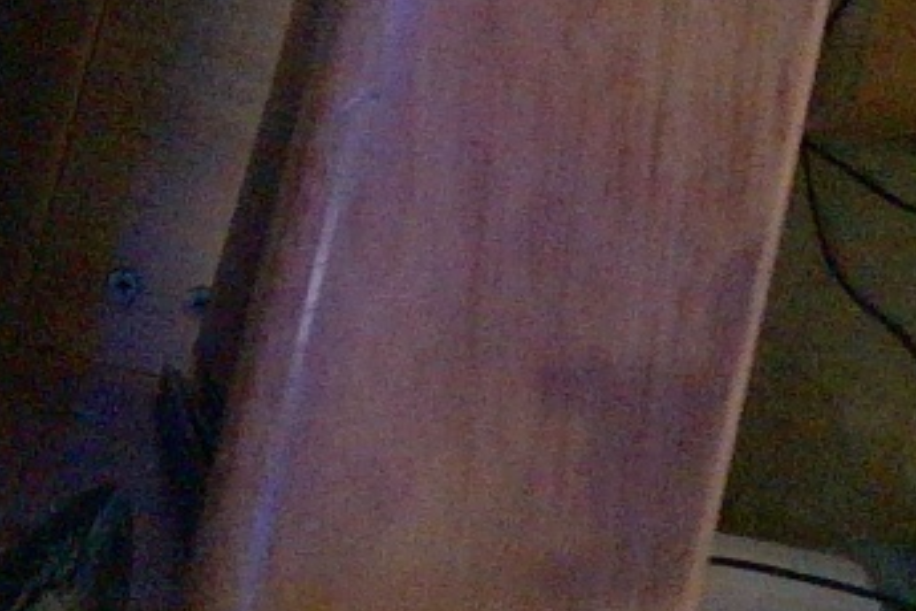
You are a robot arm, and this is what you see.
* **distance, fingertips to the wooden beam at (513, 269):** 26 mm
